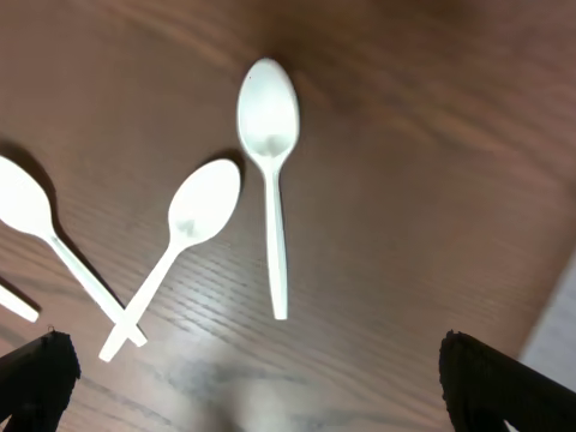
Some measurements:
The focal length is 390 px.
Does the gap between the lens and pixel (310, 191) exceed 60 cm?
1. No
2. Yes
1

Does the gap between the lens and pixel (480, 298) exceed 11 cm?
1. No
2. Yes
2

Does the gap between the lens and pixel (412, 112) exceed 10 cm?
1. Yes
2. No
1

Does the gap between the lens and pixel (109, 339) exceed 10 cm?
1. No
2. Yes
2

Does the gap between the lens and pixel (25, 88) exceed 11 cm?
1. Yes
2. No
1

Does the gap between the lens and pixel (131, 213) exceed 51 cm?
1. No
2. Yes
1

